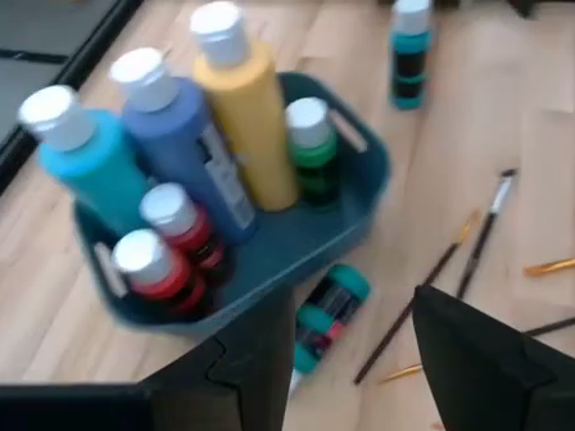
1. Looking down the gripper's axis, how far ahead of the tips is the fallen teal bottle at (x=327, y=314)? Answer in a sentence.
Depth-wise, along the approach, the fallen teal bottle at (x=327, y=314) lies in front of the fingers by 145 mm.
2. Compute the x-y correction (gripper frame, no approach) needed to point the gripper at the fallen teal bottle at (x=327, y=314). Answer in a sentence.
In the gripper's frame, pointing the fingers straight at the fallen teal bottle at (x=327, y=314) calls for a shift of 5 mm left and 89 mm down.
